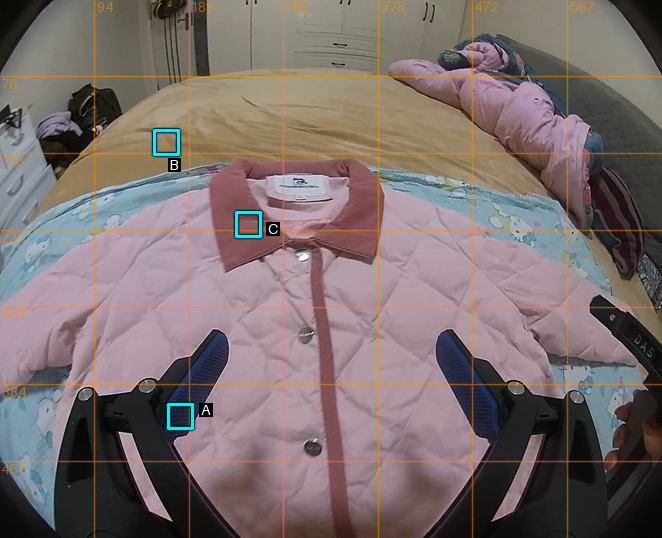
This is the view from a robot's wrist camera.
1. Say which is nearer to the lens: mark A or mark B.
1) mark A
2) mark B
1
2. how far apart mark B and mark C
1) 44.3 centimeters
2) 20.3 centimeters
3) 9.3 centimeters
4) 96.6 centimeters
1
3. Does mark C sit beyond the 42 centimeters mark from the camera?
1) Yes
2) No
2
